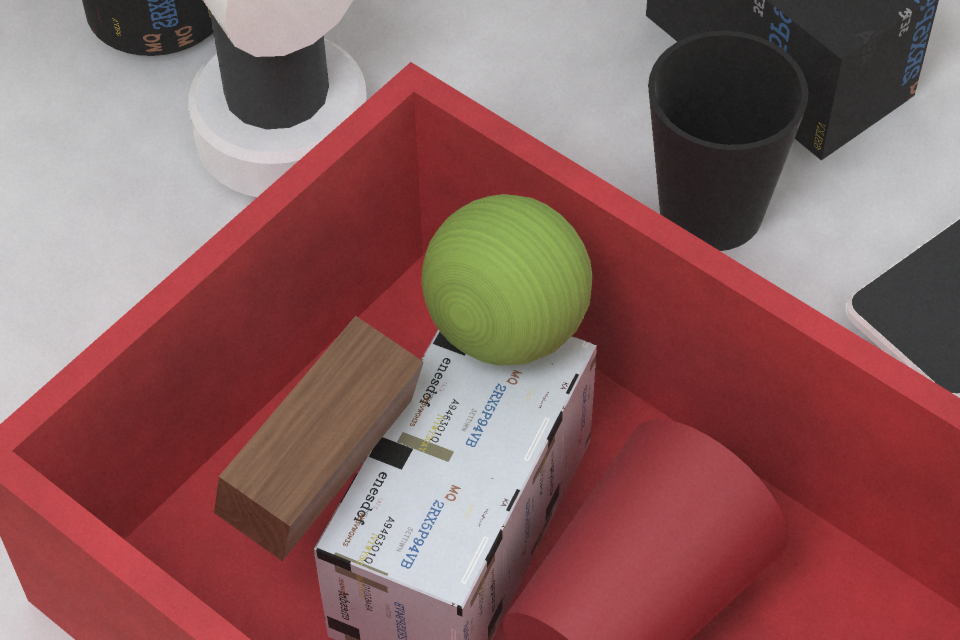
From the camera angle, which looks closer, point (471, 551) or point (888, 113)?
point (471, 551)

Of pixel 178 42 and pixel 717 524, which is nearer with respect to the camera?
pixel 717 524

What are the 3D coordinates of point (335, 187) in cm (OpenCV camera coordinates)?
(-6.2, -5.7, 83.8)

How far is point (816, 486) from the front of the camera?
2.767 feet

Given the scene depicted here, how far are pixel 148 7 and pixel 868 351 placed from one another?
0.425 meters

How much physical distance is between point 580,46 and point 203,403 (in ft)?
1.007

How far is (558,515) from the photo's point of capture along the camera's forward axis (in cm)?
86.0

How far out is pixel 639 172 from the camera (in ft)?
3.203

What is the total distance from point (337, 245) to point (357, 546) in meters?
0.161

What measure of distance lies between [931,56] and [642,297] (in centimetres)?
27.9

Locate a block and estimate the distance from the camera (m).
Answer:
(317, 438), 0.749 m

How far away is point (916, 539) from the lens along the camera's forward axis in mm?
818

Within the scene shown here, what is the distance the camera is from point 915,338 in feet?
2.973

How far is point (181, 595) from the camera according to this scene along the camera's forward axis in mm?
708

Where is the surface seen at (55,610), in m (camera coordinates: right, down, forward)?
(-0.178, 0.121, 0.818)

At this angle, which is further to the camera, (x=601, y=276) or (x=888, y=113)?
(x=888, y=113)

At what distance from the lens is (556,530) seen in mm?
856

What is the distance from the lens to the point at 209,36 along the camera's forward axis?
1033 millimetres
